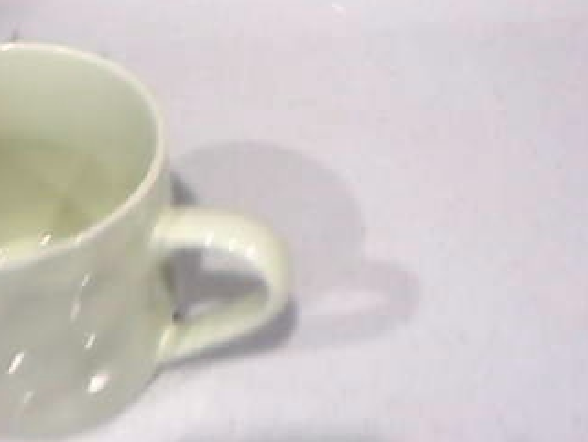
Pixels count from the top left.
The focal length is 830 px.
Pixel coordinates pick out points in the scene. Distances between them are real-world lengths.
### Point column 343, row 200 to point column 130, row 364, how far?
12.7 centimetres

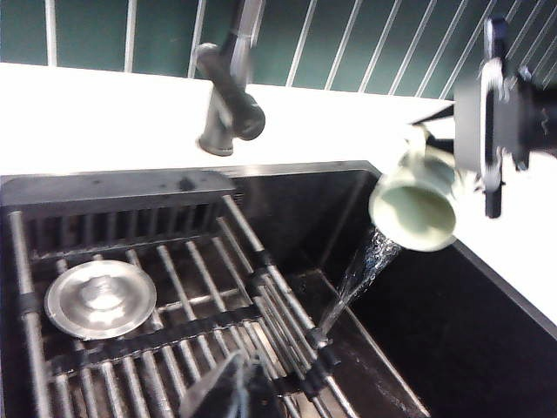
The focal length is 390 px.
### Point column 406, row 253 to point column 350, row 317, how far?
14.4 centimetres

